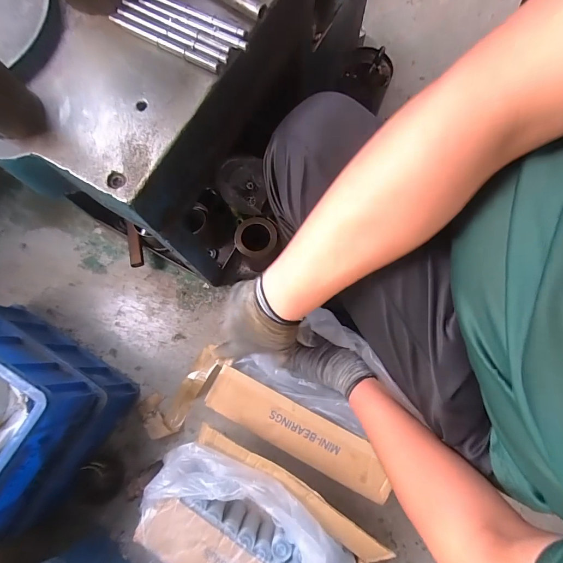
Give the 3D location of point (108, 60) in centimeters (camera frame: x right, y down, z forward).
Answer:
(-22.1, -28.3, 42.5)

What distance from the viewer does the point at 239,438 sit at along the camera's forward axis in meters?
0.733

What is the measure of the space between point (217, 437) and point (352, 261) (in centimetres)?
41.5

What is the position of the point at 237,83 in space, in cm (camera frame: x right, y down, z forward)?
(-6.0, -27.2, 45.7)

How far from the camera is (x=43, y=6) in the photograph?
0.429 meters

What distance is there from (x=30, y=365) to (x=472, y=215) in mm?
687

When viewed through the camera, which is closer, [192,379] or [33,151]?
[33,151]

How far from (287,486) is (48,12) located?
2.508 ft

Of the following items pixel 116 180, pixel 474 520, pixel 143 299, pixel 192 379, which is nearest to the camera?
pixel 474 520

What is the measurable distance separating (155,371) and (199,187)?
0.467 metres

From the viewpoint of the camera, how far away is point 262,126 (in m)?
0.597

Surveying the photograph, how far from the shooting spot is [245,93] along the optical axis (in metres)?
0.489

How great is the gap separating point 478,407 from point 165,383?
636 mm

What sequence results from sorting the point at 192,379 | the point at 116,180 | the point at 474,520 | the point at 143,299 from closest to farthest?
1. the point at 474,520
2. the point at 116,180
3. the point at 192,379
4. the point at 143,299

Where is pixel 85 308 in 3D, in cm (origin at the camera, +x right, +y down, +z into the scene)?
(-47.9, 6.6, 81.2)

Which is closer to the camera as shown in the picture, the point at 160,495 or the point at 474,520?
the point at 474,520

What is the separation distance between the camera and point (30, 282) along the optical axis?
833 mm

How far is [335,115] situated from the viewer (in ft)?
1.199

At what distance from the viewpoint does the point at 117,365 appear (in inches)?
30.38

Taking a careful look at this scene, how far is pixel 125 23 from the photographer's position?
0.429 metres

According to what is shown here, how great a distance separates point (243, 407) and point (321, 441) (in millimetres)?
155

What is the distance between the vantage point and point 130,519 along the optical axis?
716 millimetres
